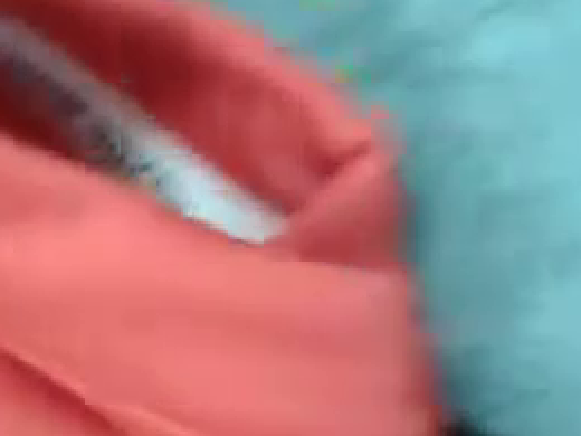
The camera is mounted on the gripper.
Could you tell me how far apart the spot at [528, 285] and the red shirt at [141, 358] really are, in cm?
5 centimeters.

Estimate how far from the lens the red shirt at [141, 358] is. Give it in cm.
11 centimeters.

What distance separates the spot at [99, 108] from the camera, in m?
0.12 meters.

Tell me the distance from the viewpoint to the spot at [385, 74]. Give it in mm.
122 millimeters.

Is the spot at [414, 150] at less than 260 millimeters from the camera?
Yep.

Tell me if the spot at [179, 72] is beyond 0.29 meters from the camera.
Nope.

